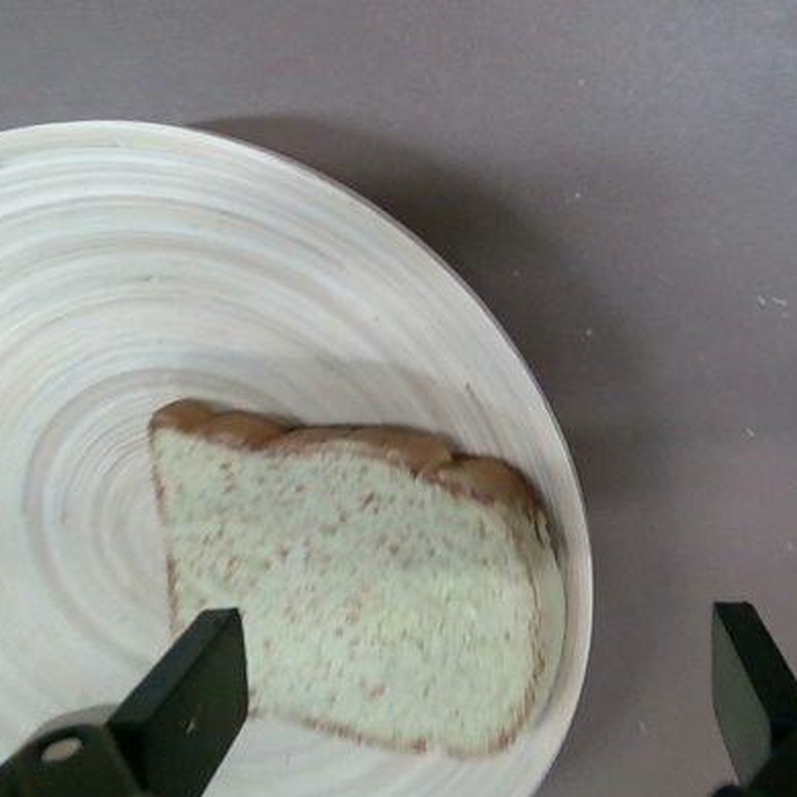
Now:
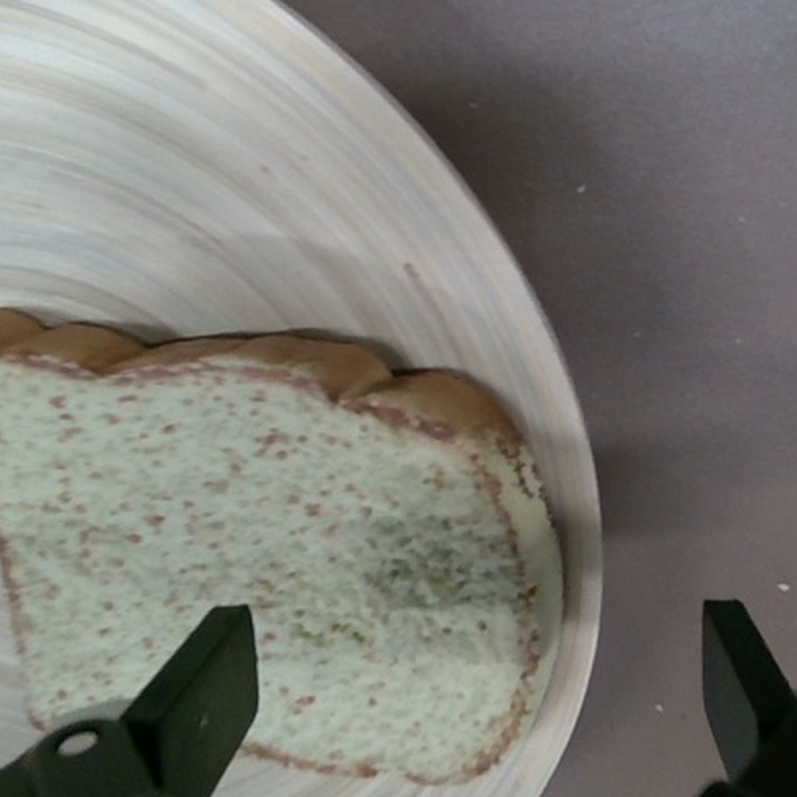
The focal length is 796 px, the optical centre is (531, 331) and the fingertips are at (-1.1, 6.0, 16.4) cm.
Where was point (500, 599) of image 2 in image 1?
[521, 618]
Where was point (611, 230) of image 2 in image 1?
[609, 361]
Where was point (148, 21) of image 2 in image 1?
[314, 229]
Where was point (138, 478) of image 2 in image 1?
[274, 523]
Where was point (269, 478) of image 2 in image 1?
[365, 526]
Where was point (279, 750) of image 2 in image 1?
[355, 731]
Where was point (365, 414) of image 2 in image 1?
[435, 485]
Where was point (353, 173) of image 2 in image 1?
[435, 326]
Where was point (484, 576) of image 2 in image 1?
[510, 601]
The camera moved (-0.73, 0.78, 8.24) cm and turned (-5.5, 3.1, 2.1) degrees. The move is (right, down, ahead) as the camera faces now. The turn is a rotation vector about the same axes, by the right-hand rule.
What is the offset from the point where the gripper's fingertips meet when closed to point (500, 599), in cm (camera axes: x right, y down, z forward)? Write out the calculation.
Same point in image 1: (521, 618)
Lens distortion: small
Without the rotation = (521, 618) rotated by (5.5, -3.1, -2.1) degrees = (488, 536)
Parallax in y = 536 − 599 = -63 px
Pixels from centre = 536 − 331 = 205 px
Depth = (focal length × move down − pixels from centre × move ahead) ÷ parallax = (796 × 0.78 − 205 × 8.24) ÷ (-63) = (620.88 − 1689.2) ÷ (-63) = -1068.32 ÷ (-63) = 17.0 cm
Right of the camera = (x − centre x) × depth ÷ focal length = (500 − 531) × 17.0 ÷ 796 = -0.7 cm
Down from the camera = (y − centre y) × depth ÷ focal length = (599 − 331) × 17.0 ÷ 796 = 5.7 cm
From the fingertips = (right, down, depth) − fingertips = (-0.7, 5.7, 17.0) − (-1.1, 6.0, 16.4) = (0.4, -0.3, 0.6) cm
Would the fingertips close on that exact spot? maybe
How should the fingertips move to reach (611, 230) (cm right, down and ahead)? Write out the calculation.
Same point in image 1: (609, 361)
Lens distortion: small
Without the rotation = (609, 361) rotated by (5.5, -3.1, -2.1) degrees = (565, 282)
Parallax in y = 282 − 230 = 52 px
Pixels from centre = 282 − 331 = -49 px
Depth = (focal length × move down − pixels from centre × move ahead) ÷ parallax = (796 × 0.78 − (-49) × 8.24) ÷ 52 = (620.88 − (-403.76)) ÷ 52 = 1024.64 ÷ 52 = 19.7 cm
Right of the camera = (x − centre x) × depth ÷ focal length = (611 − 531) × 19.7 ÷ 796 = 2.0 cm
Down from the camera = (y − centre y) × depth ÷ focal length = (230 − 331) × 19.7 ÷ 796 = -2.5 cm
From the fingertips = (right, down, depth) − fingertips = (2.0, -2.5, 19.7) − (-1.1, 6.0, 16.4) = (3.1, -8.5, 3.3) cm
Would the fingertips close on that exact spot? no
